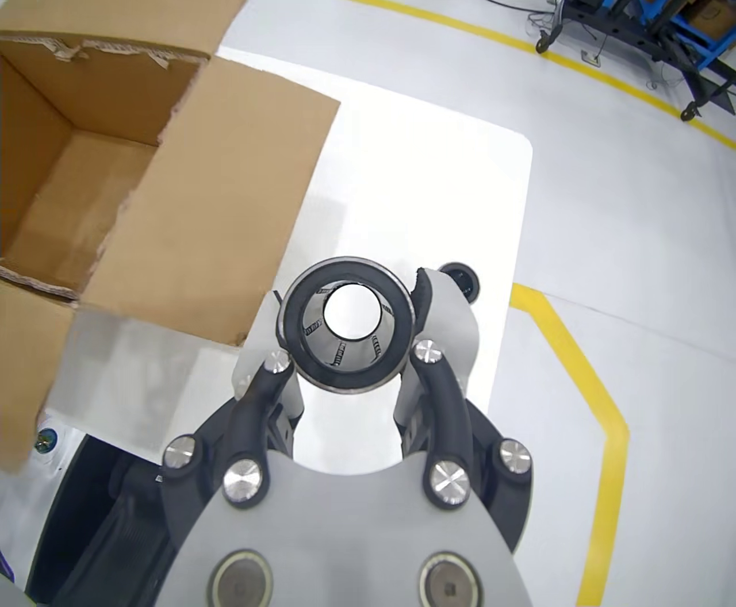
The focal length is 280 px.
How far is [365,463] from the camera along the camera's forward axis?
0.306 m

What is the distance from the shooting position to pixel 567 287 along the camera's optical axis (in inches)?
40.81

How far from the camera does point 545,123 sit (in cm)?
127.2

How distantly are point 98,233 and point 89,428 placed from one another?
240 millimetres

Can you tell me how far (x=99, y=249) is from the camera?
13.18 inches

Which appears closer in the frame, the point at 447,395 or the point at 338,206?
the point at 447,395

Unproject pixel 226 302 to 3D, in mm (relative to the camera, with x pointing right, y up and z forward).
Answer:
(-89, -8, 186)

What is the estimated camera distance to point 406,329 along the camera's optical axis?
96mm

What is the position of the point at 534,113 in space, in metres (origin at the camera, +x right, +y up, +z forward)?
(0.890, 0.890, 1.284)

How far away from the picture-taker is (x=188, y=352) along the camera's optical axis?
322 mm

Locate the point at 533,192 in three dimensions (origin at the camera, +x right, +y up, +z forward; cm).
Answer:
(77.4, 43.3, 115.4)

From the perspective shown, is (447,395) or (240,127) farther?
(240,127)

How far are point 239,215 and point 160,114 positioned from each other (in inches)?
9.36

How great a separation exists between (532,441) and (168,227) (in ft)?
3.735

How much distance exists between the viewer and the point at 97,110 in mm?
326

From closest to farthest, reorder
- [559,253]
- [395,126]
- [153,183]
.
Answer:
[153,183] → [395,126] → [559,253]

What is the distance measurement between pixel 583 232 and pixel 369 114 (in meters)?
1.188

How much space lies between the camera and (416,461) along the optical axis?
0.062 meters

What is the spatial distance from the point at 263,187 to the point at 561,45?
2.279m

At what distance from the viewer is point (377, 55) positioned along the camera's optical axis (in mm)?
1292

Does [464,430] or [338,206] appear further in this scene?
[338,206]

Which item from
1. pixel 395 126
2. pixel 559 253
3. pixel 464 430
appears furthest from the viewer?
pixel 559 253

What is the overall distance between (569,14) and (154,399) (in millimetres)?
2445
